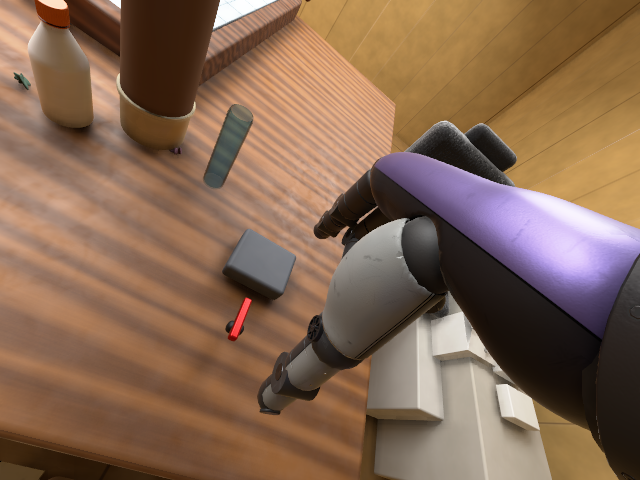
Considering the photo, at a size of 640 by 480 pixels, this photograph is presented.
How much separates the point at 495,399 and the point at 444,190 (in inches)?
53.92

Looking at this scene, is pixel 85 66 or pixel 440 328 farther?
pixel 440 328

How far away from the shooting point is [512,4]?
89.28 inches

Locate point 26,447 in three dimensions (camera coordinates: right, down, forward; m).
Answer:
(-0.821, 0.580, 0.742)

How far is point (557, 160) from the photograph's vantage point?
2.031 m

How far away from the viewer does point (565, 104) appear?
7.361ft

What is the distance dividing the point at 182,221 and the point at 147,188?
3.43 inches

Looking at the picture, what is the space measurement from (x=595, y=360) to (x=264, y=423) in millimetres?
472

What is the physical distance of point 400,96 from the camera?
117.37 inches

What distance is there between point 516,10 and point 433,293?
3.375 meters

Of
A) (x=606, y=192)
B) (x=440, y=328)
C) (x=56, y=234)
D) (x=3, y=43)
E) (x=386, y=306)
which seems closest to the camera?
(x=386, y=306)

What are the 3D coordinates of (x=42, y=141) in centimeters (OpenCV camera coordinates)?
(-45.7, -16.2, 43.7)

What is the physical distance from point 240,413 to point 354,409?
0.751ft

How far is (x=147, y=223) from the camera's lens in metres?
0.468

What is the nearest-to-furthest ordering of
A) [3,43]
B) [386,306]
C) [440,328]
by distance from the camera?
[386,306]
[3,43]
[440,328]

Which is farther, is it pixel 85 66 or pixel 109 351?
pixel 85 66

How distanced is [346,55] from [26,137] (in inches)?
120.96

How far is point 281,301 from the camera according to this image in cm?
54.2

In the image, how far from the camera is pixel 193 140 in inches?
23.92

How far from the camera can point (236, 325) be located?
411mm

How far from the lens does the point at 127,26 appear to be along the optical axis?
0.378 metres

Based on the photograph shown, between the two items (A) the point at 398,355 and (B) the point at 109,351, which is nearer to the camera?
(B) the point at 109,351

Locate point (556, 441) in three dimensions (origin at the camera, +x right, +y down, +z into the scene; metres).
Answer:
(1.123, 0.957, 1.259)
